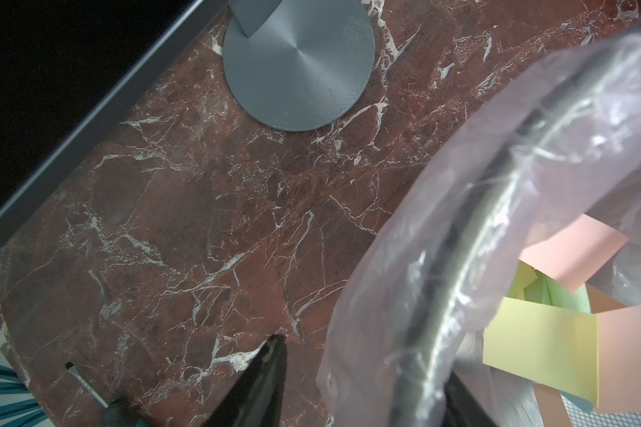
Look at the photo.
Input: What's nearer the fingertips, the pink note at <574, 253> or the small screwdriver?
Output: pink note
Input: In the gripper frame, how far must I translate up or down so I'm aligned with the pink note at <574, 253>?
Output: 1.1 inches down
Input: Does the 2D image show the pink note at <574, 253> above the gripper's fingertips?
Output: yes
